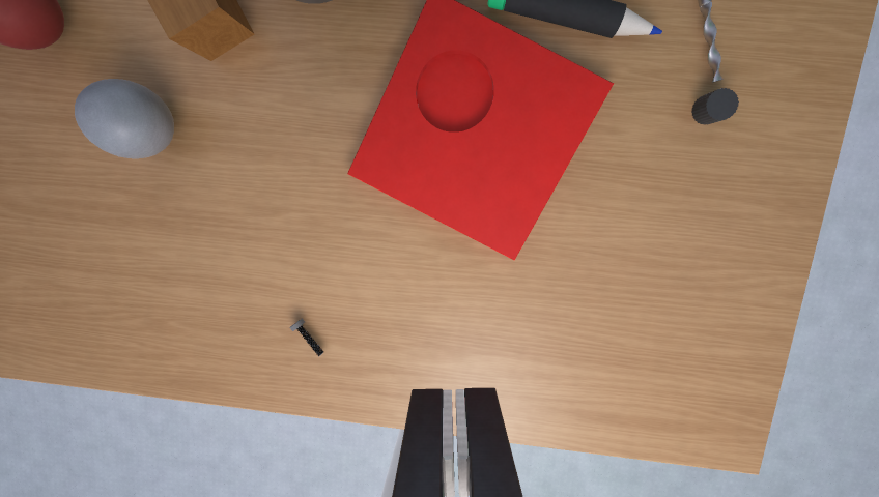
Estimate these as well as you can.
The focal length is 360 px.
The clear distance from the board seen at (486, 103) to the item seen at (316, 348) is 9.8 cm.
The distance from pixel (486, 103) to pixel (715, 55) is 12.5 cm.
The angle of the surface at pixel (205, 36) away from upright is 0°.
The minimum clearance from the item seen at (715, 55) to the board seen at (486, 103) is 5.3 cm.
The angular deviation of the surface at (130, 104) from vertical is 40°.
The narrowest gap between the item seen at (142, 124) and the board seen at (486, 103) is 10.5 cm.
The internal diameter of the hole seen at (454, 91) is 4.4 cm.
